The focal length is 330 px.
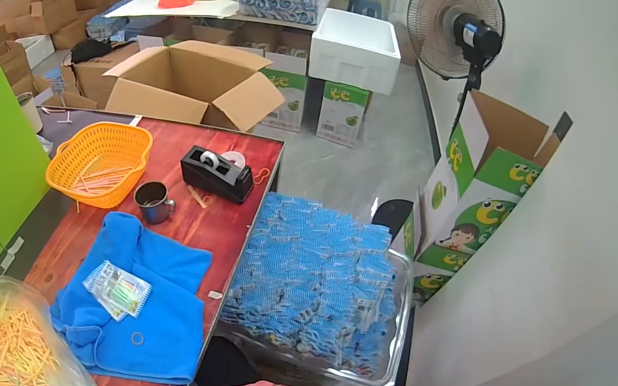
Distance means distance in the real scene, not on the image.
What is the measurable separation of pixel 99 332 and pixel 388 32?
1833 millimetres

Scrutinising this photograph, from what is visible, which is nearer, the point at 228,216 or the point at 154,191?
the point at 154,191

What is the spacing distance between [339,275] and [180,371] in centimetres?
37.6

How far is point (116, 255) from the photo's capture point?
529mm

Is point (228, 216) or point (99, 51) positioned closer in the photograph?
point (228, 216)

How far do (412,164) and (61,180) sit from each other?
157.9 centimetres

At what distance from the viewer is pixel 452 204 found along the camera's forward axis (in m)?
0.81

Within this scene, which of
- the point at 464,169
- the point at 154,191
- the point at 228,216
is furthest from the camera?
the point at 464,169

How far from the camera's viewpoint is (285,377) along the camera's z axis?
87.3 centimetres

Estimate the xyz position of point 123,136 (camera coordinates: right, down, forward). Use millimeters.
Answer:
(-429, -146, 694)

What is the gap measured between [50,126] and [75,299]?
2.062 feet

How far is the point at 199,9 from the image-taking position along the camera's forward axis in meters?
1.44

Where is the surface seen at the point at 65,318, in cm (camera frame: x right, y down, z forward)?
(-41.0, 21.0, 42.7)

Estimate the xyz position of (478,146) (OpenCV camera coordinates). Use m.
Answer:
(0.392, -0.113, 0.689)

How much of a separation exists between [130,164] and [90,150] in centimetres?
11.5

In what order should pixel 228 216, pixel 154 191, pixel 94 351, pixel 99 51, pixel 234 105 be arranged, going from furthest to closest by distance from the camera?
pixel 99 51 → pixel 234 105 → pixel 228 216 → pixel 154 191 → pixel 94 351

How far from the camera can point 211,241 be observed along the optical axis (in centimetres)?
61.3

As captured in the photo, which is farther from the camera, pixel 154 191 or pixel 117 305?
pixel 154 191

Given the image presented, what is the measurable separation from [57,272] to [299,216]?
55.7 centimetres

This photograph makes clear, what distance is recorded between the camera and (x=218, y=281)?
564 mm

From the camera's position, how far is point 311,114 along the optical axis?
1715 millimetres

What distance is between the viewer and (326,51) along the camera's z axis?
1.48 metres

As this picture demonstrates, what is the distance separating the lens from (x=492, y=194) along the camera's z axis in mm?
727
